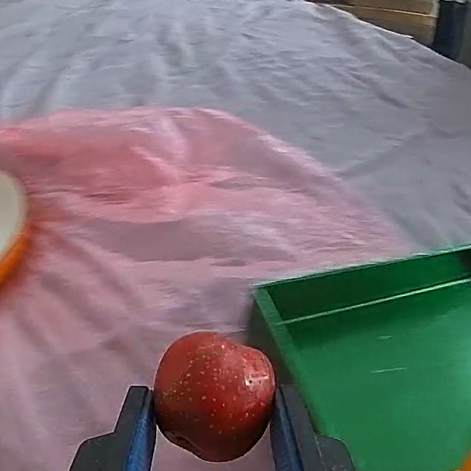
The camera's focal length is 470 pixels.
Operator: Which way, closer to the camera or farther from it, must the green tray at (410, 358) be carried to arrive at the red fruit at (212, 382)?
A: closer
B: farther
Robot: A
Operator: Taking the red fruit at (212, 382) as the fixed target, in which direction, right or left, must the green tray at (410, 358) travel within the frame?
A: right
B: left
Robot: B
Operator: Would the gripper, opening to 60 mm, be too small for the red fruit at (212, 382)?
A: Yes
B: No
Robot: B
